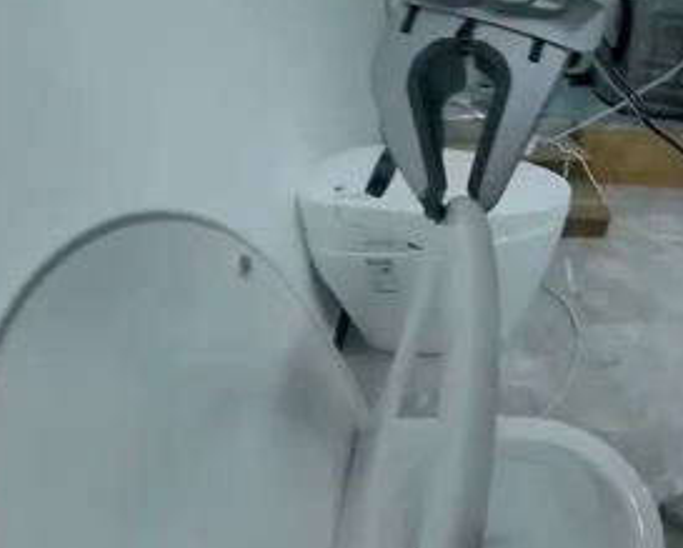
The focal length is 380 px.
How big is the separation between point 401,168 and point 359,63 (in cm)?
173.2

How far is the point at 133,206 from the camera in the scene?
52.0 centimetres

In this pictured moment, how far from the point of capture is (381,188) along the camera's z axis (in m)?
0.88

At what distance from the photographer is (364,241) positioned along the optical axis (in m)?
0.88

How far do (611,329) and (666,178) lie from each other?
3.819 feet

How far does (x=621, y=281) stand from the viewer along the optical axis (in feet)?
3.64

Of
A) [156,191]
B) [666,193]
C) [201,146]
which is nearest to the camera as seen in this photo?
[156,191]

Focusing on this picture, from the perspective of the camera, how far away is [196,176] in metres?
0.65

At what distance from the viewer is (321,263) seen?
0.98m

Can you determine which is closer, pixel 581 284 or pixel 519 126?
pixel 519 126

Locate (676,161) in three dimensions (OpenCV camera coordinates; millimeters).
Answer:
(1562, -675, 1435)

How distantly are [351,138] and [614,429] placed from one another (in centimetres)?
137.0

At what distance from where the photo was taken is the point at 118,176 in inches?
19.67

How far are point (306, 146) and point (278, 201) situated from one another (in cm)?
26.0

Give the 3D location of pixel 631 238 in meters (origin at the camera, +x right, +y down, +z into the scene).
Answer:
(1.140, -0.210, 1.270)

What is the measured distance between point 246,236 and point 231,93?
11.03 inches

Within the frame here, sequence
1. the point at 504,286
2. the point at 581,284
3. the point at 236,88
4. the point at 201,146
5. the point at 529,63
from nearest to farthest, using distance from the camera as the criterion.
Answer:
the point at 529,63
the point at 201,146
the point at 236,88
the point at 504,286
the point at 581,284

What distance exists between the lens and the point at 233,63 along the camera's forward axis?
77.3cm

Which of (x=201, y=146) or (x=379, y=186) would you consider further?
(x=379, y=186)

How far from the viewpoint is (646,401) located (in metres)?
0.75

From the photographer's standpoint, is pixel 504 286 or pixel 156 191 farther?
pixel 504 286

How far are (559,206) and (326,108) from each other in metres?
0.82

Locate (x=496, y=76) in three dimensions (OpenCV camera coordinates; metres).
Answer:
(0.079, -0.114, 0.198)
